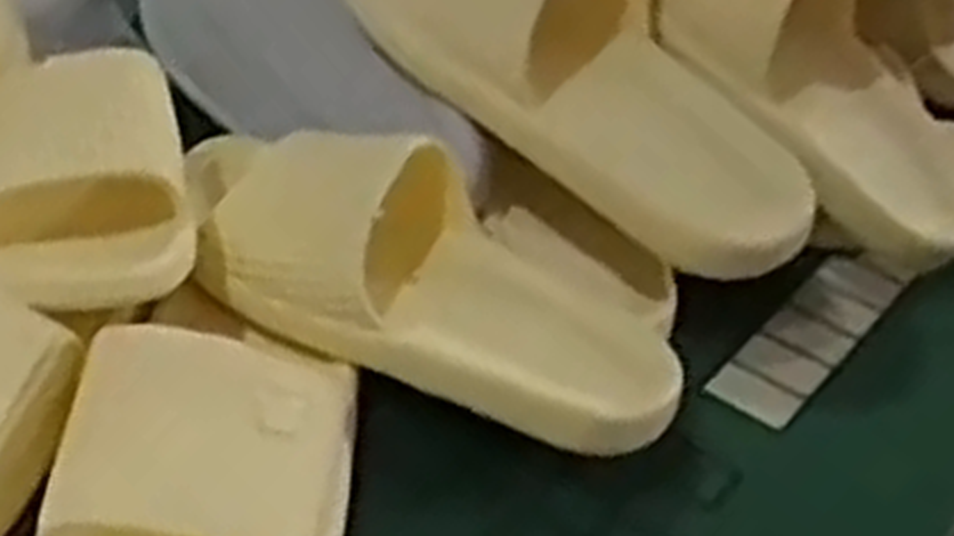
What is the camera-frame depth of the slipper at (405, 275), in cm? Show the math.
Opposite edges: (189, 178), (683, 374)
Physical size across the view ≈ 22.9 cm
Size in pixels = √((683 - 189)² + (374 - 178)²) = 531 px
Focal length ≈ 1570 px
Depth = focal length · physical size / size in pixels = 1570 · 22.9 / 531 = 67.7 cm
